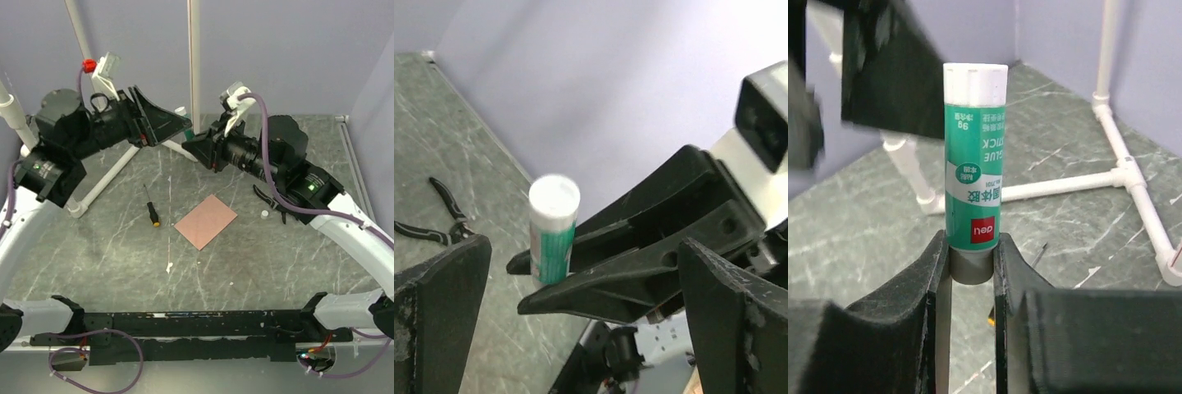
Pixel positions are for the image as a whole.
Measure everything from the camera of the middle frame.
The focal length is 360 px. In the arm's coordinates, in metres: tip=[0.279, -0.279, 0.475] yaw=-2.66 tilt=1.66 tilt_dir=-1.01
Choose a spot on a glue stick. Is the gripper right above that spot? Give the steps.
Glue stick: at (552, 231)
Going straight down, the gripper lands at: (562, 257)
Gap right in the picture ≈ -0.016 m
Gap up in the picture ≈ -0.004 m
Picture right, in the arm's axes = (cos(yaw), sin(yaw)) = (cos(-2.66), sin(-2.66)) = (-0.886, -0.463)
Picture up, in the arm's axes = (-sin(yaw), cos(yaw)) = (0.463, -0.886)
Move = gap right × picture right + gap up × picture up = -0.016 × (-0.886, -0.463) + (-0.004) × (0.463, -0.886) = (0.012, 0.011) m
New position = tip + move = (0.279, -0.279) + (0.012, 0.011) = (0.291, -0.268) m
Distance to move = √(0.012² + 0.011²) = 0.016 m
Lined up (within 0.02 m)? 0.016 < 0.02, so yes
